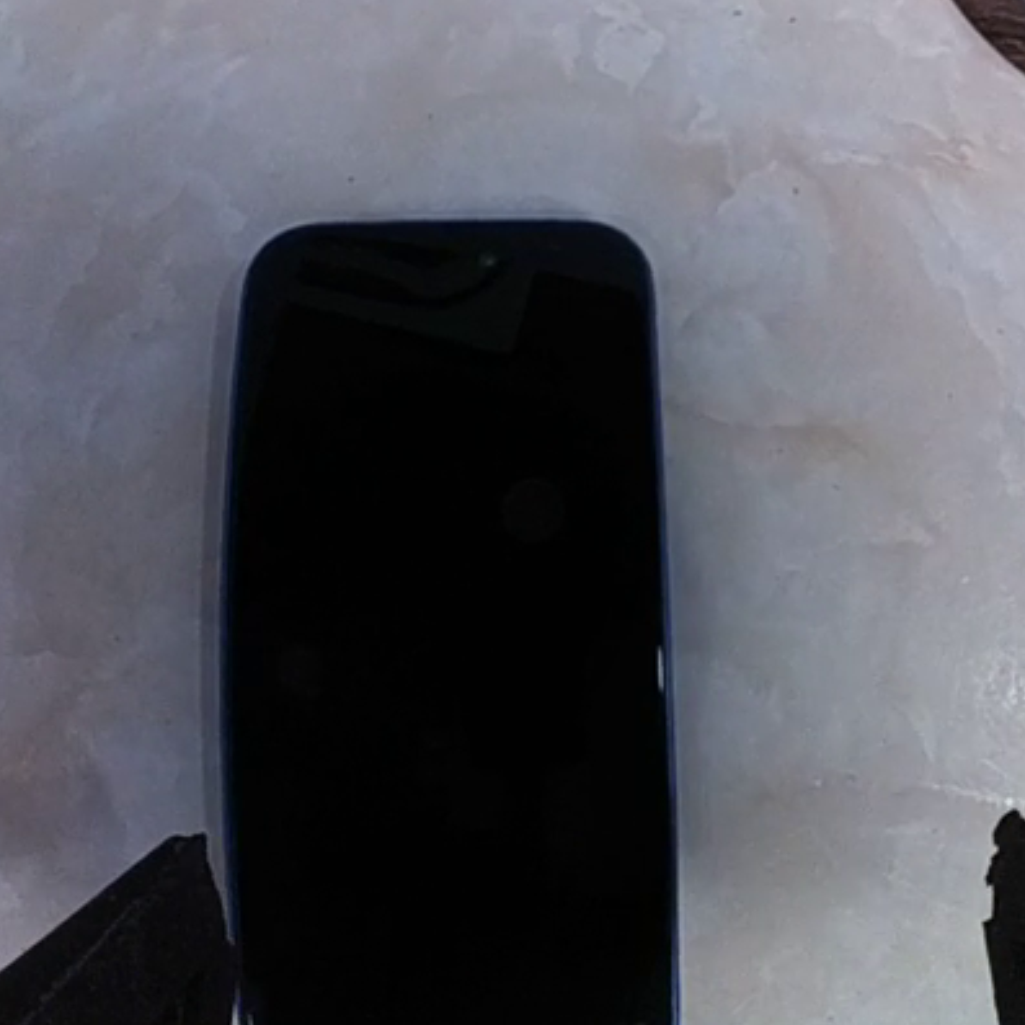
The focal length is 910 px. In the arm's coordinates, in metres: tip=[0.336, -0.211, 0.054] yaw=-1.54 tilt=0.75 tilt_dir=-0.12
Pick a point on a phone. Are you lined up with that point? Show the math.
Phone: at (450, 633)
Where the gripper would land if it went straight down: (573, 841)
Offset right in the picture ≈ -0.019 m
Offset up in the picture ≈ 0.033 m
Picture right, in the arm's axes = (cos(yaw), sin(yaw)) = (cos(-1.54), sin(-1.54)) = (0.031, -1.000)
Picture up, in the arm's axes = (-sin(yaw), cos(yaw)) = (1.000, 0.031)
Move = offset right × picture right + offset up × picture up = -0.019 × (0.031, -1.000) + 0.033 × (1.000, 0.031) = (0.032, 0.020) m
New position = tip + move = (0.336, -0.211) + (0.032, 0.020) = (0.368, -0.191) m
Distance to move = √(0.032² + 0.020²) = 0.038 m
Lined up (within 0.02 m)? 0.038 ≥ 0.02, so no
